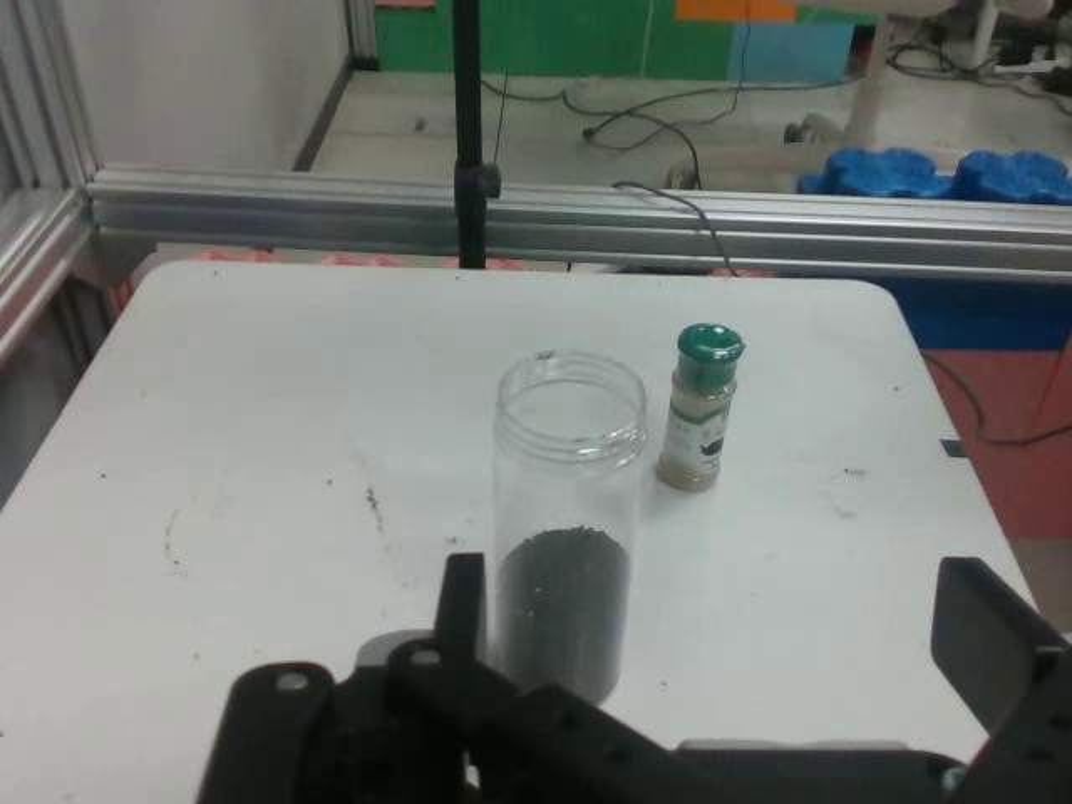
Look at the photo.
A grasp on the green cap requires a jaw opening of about 3 cm.
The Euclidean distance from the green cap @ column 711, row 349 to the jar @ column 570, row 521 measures 19 cm.
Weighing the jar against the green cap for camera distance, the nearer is the jar.
